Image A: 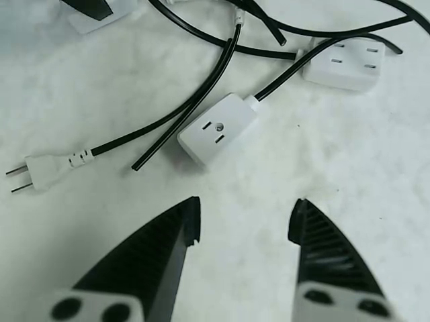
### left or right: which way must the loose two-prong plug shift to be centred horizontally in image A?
right

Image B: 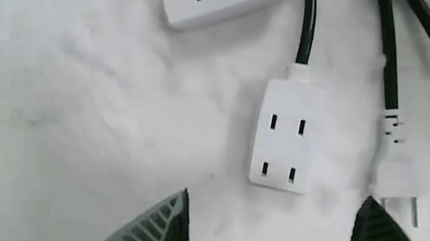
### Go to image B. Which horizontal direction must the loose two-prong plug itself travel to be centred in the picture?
left

